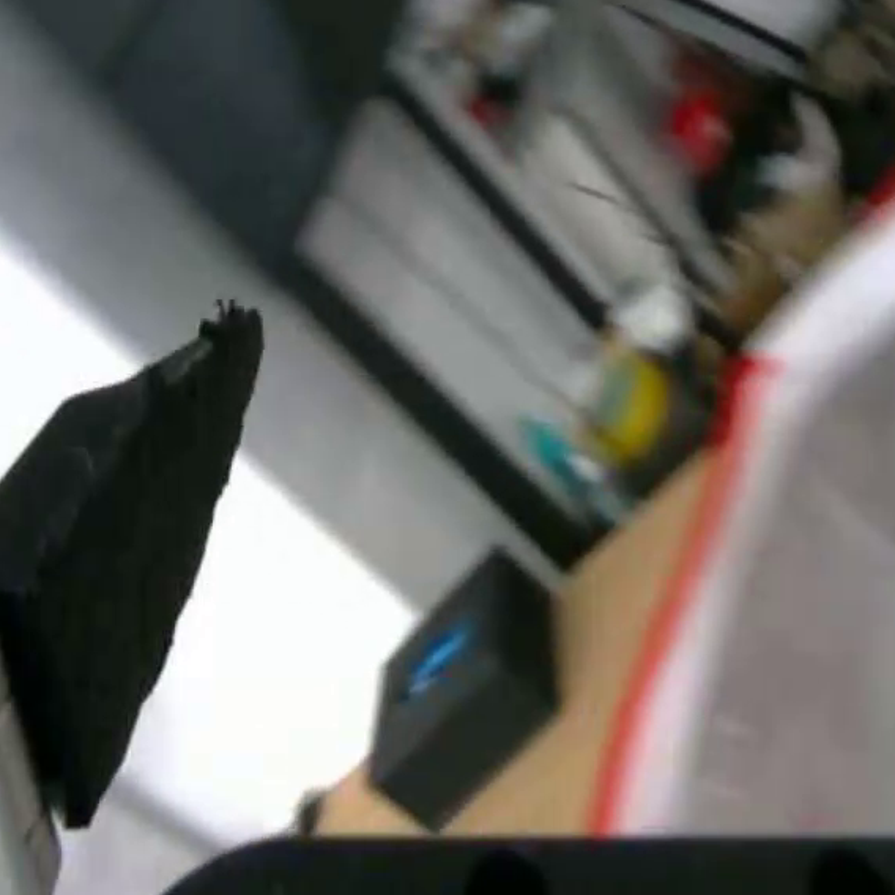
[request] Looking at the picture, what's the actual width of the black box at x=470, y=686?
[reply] 15.9 cm
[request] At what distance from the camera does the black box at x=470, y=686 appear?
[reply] 75.1 cm
